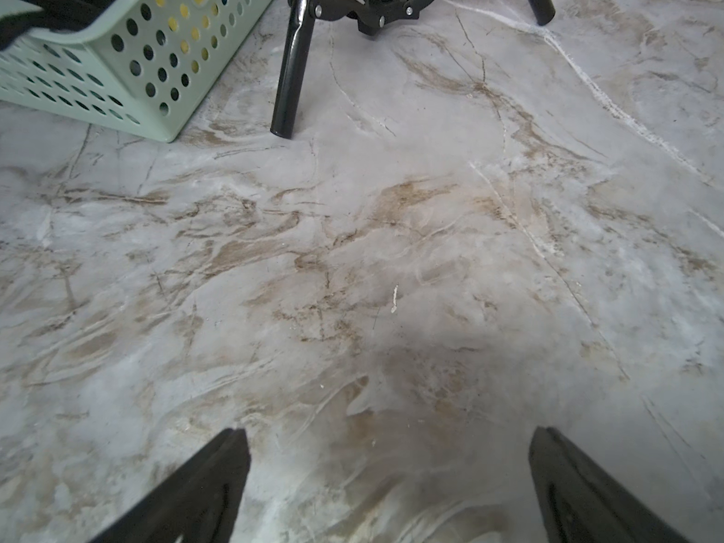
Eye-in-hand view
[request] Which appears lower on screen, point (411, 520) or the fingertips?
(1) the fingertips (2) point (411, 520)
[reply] 2
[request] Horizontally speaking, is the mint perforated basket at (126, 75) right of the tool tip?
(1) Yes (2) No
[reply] 2
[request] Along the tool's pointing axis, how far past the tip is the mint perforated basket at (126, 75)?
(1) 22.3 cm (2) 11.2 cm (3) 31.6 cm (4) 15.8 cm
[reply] 4
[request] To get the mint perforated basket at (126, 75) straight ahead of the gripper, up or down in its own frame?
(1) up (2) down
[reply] 1
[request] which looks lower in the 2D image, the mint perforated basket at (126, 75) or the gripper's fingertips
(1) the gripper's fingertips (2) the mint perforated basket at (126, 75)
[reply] 1
